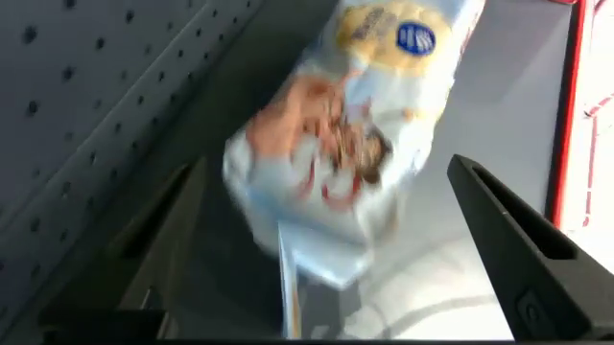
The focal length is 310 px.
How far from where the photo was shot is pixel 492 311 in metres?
0.20

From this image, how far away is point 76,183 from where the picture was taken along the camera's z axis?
189mm

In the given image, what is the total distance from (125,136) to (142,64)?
49 millimetres

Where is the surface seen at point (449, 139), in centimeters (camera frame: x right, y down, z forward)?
(10.8, -3.0, 24.0)

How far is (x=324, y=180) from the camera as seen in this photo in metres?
0.12

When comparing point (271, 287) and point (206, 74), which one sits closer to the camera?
point (271, 287)

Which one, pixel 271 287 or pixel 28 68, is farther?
pixel 271 287

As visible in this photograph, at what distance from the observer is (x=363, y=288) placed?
0.21m

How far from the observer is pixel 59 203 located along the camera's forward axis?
184 millimetres

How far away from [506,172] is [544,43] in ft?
0.45

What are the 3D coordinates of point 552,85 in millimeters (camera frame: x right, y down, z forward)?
(199, -76, 257)

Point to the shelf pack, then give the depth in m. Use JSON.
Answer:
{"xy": [355, 144], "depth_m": 0.129}

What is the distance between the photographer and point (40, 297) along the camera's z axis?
195 millimetres

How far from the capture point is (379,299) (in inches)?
8.09

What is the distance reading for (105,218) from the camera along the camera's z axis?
0.22 metres

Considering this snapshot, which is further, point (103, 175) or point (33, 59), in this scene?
point (103, 175)

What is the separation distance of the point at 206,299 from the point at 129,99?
0.14 m

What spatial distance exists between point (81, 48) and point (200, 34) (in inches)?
4.11
